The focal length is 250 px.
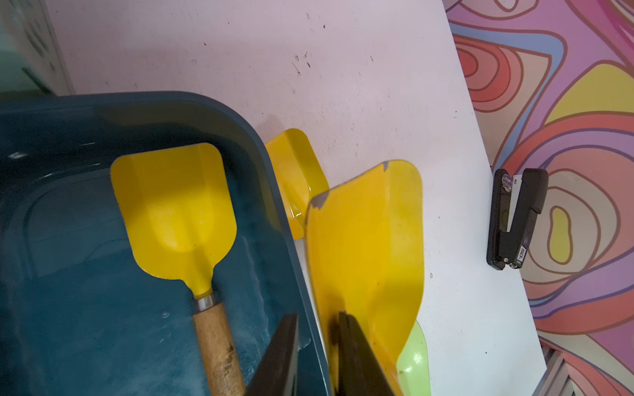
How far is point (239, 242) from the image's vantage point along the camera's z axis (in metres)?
0.211

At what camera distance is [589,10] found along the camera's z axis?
32.8 centimetres

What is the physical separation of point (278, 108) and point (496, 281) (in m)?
0.401

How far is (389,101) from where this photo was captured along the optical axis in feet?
1.060

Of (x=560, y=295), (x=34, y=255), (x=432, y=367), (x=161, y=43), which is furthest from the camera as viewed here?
(x=560, y=295)

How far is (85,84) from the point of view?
0.173 metres

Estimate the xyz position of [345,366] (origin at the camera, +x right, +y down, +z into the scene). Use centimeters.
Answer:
(0.8, 4.4, 7.4)

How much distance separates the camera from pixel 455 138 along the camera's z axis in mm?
385

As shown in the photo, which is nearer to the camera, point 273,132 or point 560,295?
point 273,132

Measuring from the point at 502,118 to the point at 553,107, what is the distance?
7.1cm

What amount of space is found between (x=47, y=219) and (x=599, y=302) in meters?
0.678

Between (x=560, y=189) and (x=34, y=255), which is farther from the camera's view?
(x=560, y=189)

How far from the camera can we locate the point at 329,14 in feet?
0.948

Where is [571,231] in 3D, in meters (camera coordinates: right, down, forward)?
(0.410, 0.050, 0.413)

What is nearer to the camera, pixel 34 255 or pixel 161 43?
pixel 34 255

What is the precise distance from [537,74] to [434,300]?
36.6 centimetres

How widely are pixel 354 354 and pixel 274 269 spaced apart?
5.02 inches

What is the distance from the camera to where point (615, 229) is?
0.370m

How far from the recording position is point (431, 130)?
1.181 ft

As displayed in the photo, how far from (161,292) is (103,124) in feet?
0.360

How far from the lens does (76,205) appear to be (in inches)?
6.47

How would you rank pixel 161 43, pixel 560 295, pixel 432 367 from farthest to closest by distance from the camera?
1. pixel 560 295
2. pixel 432 367
3. pixel 161 43

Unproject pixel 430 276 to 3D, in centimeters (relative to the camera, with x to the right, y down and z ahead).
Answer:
(14.4, 9.2, 32.7)
